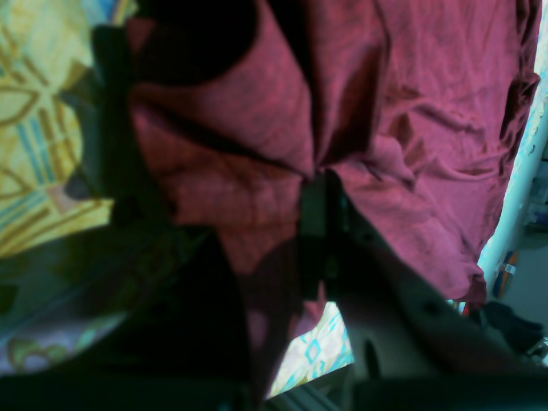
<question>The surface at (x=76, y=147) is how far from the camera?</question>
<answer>7.9 centimeters</answer>
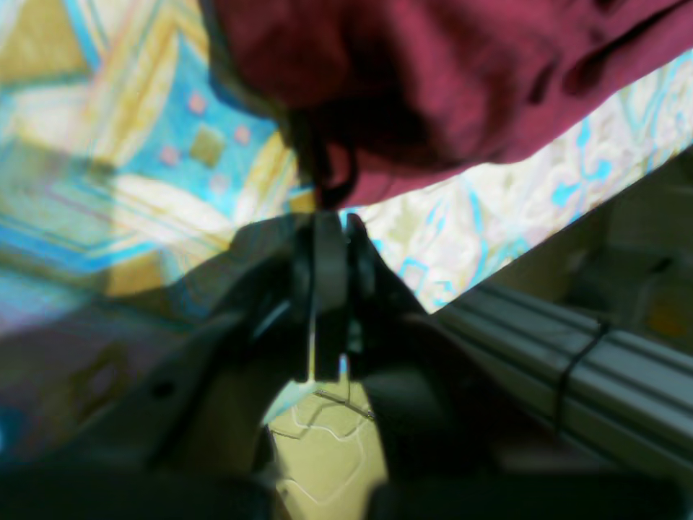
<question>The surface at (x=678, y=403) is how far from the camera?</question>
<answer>20.8 centimeters</answer>
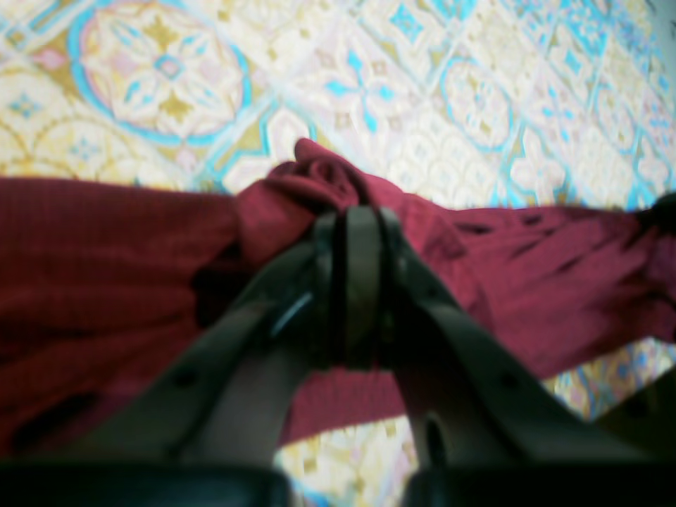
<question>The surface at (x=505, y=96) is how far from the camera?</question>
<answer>35.0 centimeters</answer>
